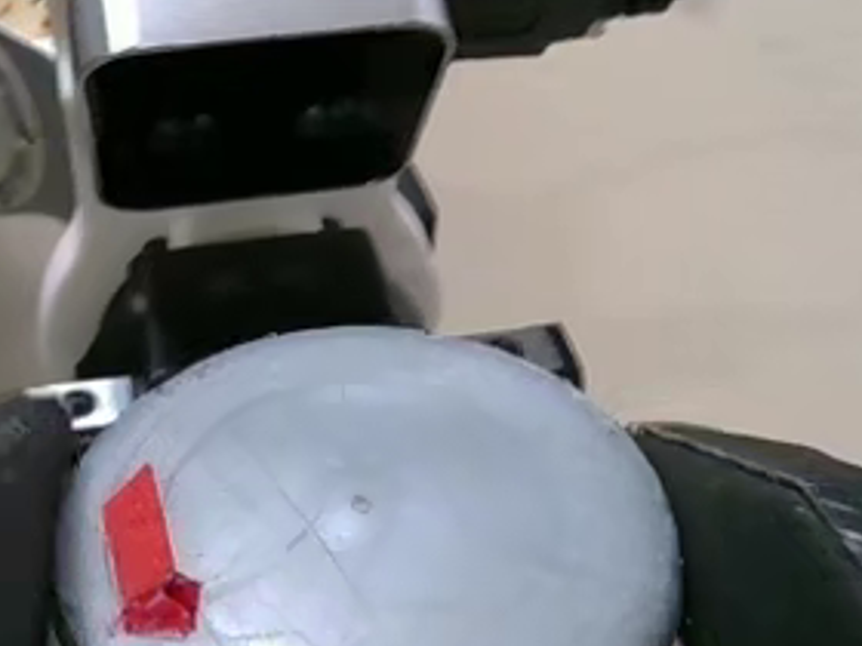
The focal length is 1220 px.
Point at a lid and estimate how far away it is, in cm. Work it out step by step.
Position in the image: (355, 582)
Edge pixels: (60, 596), (678, 596)
Size in pixels = 678 − 60 = 618 px
True size ≈ 4.5 cm
Depth = focal length × true size / size in pixels = 1220 × 4.5 / 618 = 8.9 cm
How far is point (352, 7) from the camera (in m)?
0.125
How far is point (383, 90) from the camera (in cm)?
13.8
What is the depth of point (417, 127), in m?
0.148
